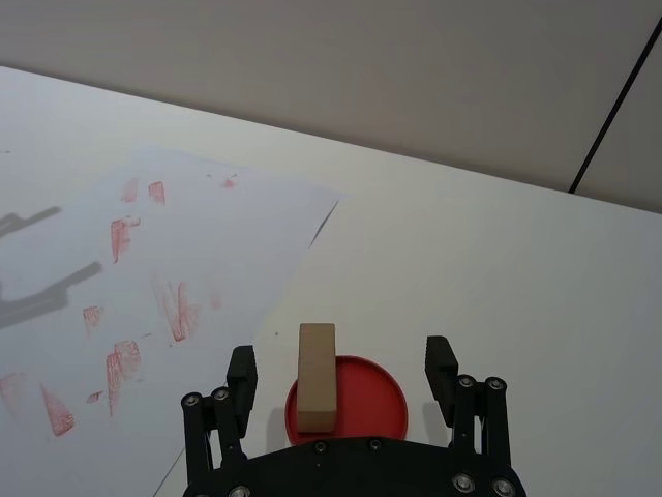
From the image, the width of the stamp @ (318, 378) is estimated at 1.9 centimetres.
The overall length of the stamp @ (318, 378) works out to 5.5 centimetres.
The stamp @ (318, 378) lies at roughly 20.0 centimetres from the camera.
